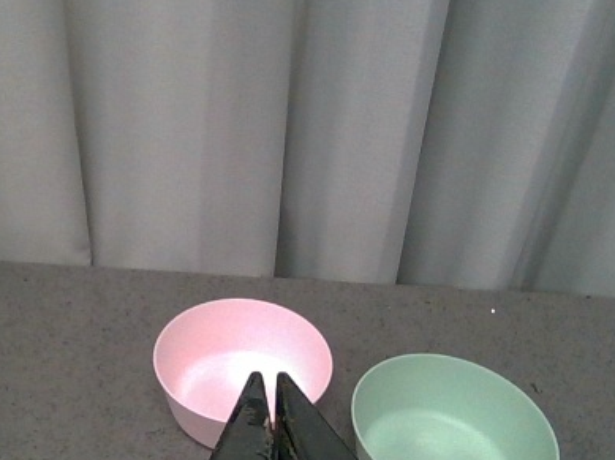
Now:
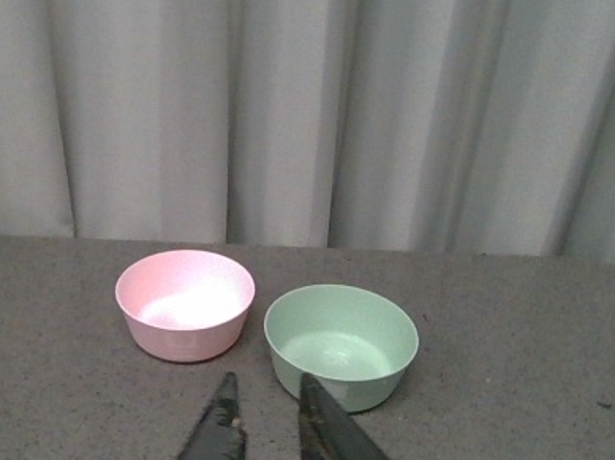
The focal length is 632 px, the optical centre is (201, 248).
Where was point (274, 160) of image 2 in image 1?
[341, 180]
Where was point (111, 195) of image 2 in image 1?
[138, 217]
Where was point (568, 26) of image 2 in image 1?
out of view
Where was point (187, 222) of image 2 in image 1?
[230, 251]
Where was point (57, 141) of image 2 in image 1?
[73, 152]
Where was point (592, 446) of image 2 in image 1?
out of view
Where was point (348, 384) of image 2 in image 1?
out of view
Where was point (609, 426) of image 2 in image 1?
out of view
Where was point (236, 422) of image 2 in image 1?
on the gripper
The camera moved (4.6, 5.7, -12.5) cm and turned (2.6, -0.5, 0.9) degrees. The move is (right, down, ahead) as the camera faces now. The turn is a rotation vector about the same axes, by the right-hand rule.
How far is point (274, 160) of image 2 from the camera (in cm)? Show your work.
Match in image 1: (341, 180)
Lens distortion: small
Corrected for the turn = (341, 180) rotated by (-2.6, 0.5, -0.9) degrees = (345, 207)
Disparity in x = 345 − 274 = 71 px
Pixels from centre = 345 − 201 = 144 px
Depth = (focal length × move right − pixels from centre × move ahead) ÷ disparity = (632 × 4.6 − 144 × (-12.5)) ÷ 71 = (2907.2 − (-1800)) ÷ 71 = 4707.2 ÷ 71 = 66.3 cm
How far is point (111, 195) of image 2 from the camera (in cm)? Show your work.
Match in image 1: (138, 217)
Lens distortion: small
Corrected for the turn = (138, 217) rotated by (-2.6, 0.5, -0.9) degrees = (143, 247)
Disparity in y = 247 − 195 = 52 px
Pixels from centre = 247 − 248 = -1 px
Depth = (focal length × move down − pixels from centre × move ahead) ÷ disparity = (632 × 5.7 − (-1) × (-12.5)) ÷ 52 = (3602.4 − 12.5) ÷ 52 = 3589.9 ÷ 52 = 69.0 cm
